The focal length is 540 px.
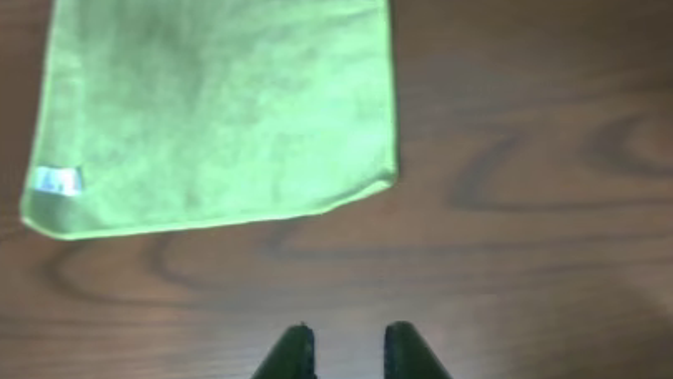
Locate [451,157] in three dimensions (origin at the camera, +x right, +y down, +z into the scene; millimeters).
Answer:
(78, -22, 364)

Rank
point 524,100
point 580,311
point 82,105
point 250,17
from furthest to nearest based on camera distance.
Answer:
point 82,105, point 250,17, point 524,100, point 580,311

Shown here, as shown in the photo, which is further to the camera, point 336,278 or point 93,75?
point 93,75

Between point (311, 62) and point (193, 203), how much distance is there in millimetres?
139

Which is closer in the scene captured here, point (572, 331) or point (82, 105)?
point (572, 331)

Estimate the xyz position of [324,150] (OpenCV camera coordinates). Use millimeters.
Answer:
(-8, -29, 390)

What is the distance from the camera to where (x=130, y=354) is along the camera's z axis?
409mm

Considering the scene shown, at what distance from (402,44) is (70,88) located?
286 mm

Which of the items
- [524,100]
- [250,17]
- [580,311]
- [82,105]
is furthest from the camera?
[82,105]

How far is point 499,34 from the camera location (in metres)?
0.367

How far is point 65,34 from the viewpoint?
469mm

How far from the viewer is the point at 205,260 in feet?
1.322

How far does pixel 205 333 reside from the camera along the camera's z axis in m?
0.395

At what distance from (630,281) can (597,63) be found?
14.0 cm

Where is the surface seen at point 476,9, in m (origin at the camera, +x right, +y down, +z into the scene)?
(0.099, -0.128, 0.374)

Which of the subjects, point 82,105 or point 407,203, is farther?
point 82,105

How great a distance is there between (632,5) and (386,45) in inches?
6.50

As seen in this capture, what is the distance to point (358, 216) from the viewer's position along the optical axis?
37.6 centimetres

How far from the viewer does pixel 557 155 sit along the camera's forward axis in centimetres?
34.6

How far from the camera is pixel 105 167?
43.8 cm

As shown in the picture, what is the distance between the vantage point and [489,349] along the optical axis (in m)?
0.342

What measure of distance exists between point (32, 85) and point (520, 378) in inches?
17.88

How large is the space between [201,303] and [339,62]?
204mm
